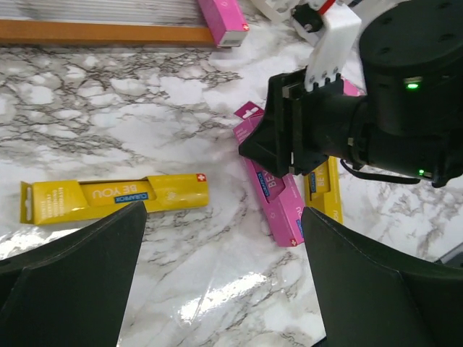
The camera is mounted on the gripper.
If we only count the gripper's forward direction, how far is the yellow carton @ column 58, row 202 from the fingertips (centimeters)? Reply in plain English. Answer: Estimated 5.6 centimeters.
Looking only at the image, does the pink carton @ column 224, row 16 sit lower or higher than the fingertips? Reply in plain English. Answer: In the image, the pink carton @ column 224, row 16 appears higher than the fingertips.
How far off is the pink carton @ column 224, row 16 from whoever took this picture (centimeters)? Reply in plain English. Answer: Estimated at 35.7 centimeters.
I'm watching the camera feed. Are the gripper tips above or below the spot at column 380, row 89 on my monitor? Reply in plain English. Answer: The gripper tips appear below the spot at column 380, row 89 in the photo.
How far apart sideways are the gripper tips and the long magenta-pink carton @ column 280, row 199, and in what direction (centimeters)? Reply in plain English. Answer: It's 6.0 centimeters right.
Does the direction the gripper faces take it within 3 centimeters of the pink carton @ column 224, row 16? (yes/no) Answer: Yes.
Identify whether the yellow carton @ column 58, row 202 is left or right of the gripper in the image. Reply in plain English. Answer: Going by the photo, left.
